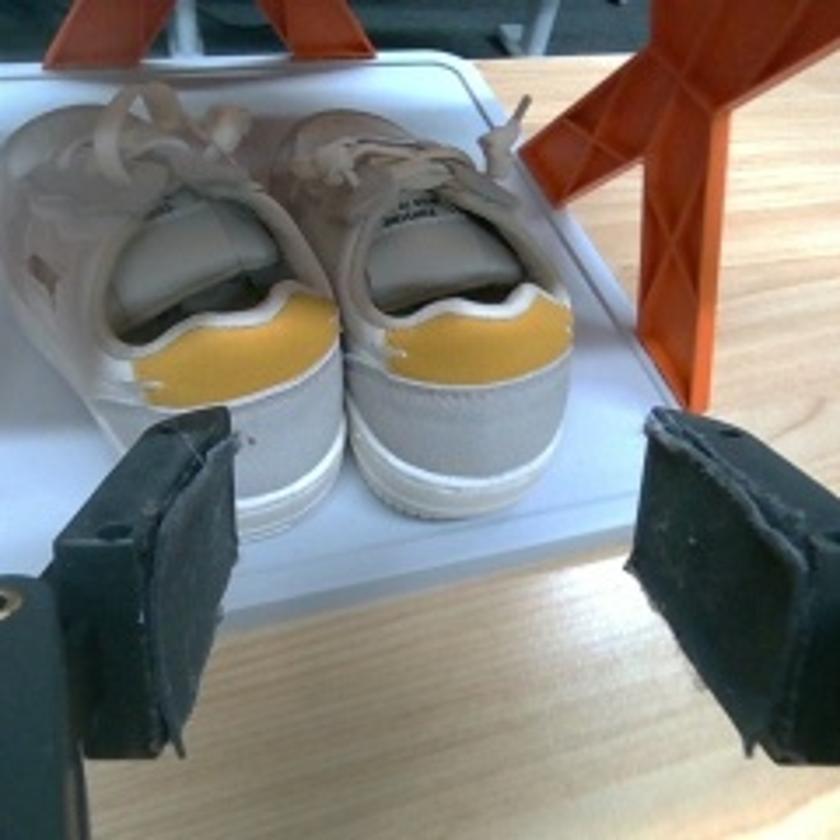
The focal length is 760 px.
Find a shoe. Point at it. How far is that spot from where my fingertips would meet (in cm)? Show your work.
Where the fingertips would meet: at (429, 471), depth ≈ 11.4 cm
Shoe: at (169, 292), depth ≈ 18.3 cm
Forward = object depth − fingertip depth = 18.3 − 11.4 = 6.9 cm
Right of the fingertips ≈ -5.6 cm
Down from the fingertips ≈ -3.8 cm
Straight-line distance = √(forward² + right² + down²) = √(6.9² + (-5.6)² + (-3.8)²) = 9.7 cm
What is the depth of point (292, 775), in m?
0.18
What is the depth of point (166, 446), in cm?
9.0
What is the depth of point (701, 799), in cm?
18.7
